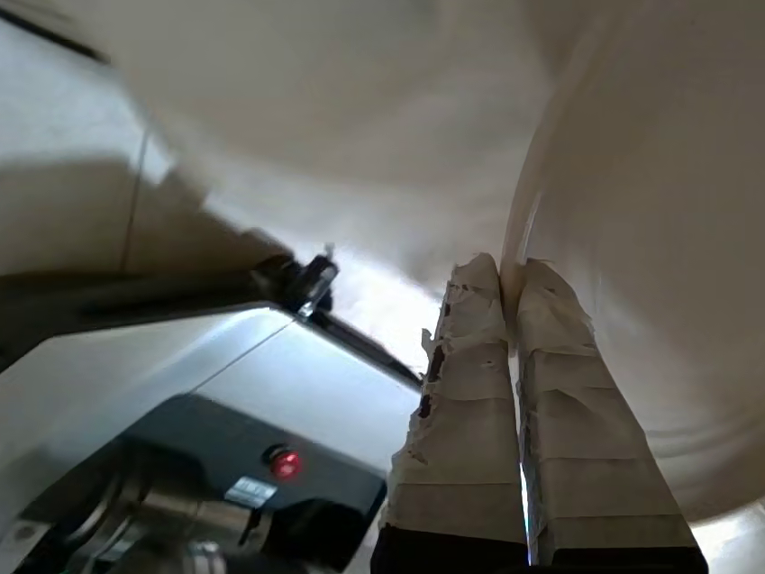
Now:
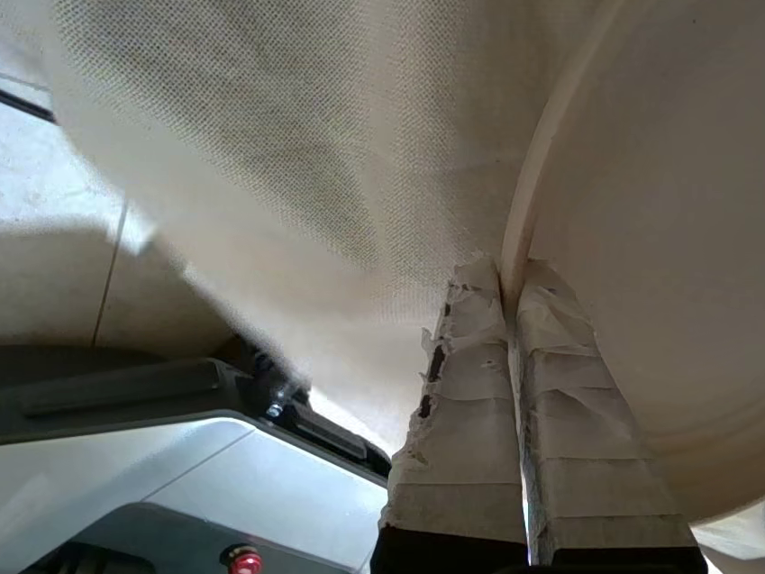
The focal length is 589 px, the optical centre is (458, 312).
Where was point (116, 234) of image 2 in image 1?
[137, 166]
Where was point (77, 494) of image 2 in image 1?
[131, 385]
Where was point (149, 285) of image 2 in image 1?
[172, 215]
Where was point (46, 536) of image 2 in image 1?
[105, 426]
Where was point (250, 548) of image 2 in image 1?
[289, 448]
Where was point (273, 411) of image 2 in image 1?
[305, 311]
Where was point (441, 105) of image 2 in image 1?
out of view
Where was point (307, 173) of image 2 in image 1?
out of view
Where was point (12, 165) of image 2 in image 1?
[37, 95]
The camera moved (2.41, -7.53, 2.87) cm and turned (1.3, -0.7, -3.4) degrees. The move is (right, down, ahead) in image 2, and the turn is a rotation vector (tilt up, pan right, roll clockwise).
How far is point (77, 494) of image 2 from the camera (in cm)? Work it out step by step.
Same point in image 1: (131, 385)
Lens distortion: small
Without the rotation = (131, 385) rotated by (-1.3, 0.7, 3.4) degrees = (135, 379)
Disparity in y = 379 − 494 = -115 px
Pixels from centre = 379 − 312 = 67 px
Depth = (focal length × move down − pixels from centre × move ahead) / disparity = (589 × (-7.53) − 67 × 2.87) / (-115) = (-4435.17 − 192.29) / (-115) = -4627.46 / (-115) = 40.2 cm
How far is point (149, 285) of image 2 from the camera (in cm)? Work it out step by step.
Same point in image 1: (172, 215)
Lens distortion: small
Without the rotation = (172, 215) rotated by (-1.3, 0.7, 3.4) degrees = (188, 213)
Disparity in y = 213 − 285 = -72 px
Pixels from centre = 213 − 312 = -99 px
Depth = (focal length × move down − pixels from centre × move ahead) / disparity = (589 × (-7.53) − (-99) × 2.87) / (-72) = (-4435.17 − (-284.13)) / (-72) = -4151.04 / (-72) = 57.7 cm
